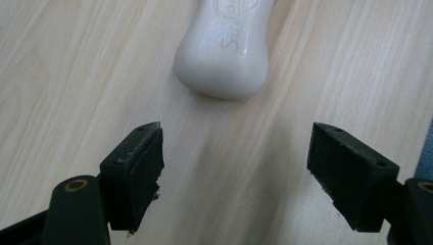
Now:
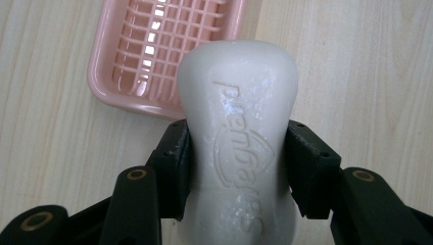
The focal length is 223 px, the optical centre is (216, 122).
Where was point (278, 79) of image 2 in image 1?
out of view
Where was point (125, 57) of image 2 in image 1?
out of view
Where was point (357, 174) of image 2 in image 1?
on the gripper
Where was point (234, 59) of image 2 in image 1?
out of view
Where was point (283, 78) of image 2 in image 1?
out of view
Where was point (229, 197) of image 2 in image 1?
moved
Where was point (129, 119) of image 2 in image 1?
out of view
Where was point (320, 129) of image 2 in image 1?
out of view
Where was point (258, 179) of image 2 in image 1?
moved
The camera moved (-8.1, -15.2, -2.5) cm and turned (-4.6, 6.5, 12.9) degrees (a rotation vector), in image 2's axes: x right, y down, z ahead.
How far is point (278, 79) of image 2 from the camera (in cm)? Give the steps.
Same point in image 1: out of view, so can't triangulate
Depth by eye ≈ 7.4 cm
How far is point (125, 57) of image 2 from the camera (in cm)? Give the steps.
Same point in image 1: out of view, so can't triangulate
Depth by eye ≈ 14.6 cm
